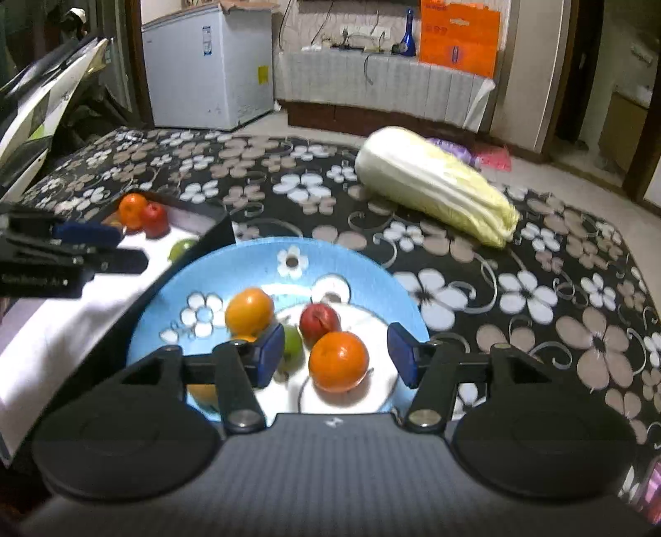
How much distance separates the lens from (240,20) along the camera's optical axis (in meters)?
1.360

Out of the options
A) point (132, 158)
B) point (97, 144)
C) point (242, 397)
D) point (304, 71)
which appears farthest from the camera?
point (304, 71)

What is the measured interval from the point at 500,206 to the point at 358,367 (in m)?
0.237

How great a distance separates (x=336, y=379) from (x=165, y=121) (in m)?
2.411

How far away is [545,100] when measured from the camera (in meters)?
1.374

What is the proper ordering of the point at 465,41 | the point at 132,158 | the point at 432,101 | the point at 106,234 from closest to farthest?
the point at 106,234 < the point at 132,158 < the point at 465,41 < the point at 432,101

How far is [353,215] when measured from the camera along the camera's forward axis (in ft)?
1.153

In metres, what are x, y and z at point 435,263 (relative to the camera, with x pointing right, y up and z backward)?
(0.104, 0.004, -0.296)

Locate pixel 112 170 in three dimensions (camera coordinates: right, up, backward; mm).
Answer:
(-424, 184, -465)

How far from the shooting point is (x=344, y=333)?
186mm

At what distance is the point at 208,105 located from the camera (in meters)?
1.678

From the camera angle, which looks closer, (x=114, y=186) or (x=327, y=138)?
(x=114, y=186)

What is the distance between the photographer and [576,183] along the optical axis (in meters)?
1.548

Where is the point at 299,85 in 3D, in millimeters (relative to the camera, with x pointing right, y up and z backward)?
(-193, 1105, -1625)

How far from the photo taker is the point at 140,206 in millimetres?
310

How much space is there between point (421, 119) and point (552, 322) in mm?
1550

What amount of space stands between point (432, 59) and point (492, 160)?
66.3 centimetres

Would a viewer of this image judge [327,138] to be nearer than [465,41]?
No

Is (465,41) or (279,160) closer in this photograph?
(279,160)

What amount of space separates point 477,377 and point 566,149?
3.015 metres

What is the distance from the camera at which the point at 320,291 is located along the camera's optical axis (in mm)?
255

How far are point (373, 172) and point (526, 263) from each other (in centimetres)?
20.7

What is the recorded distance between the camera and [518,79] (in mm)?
1376
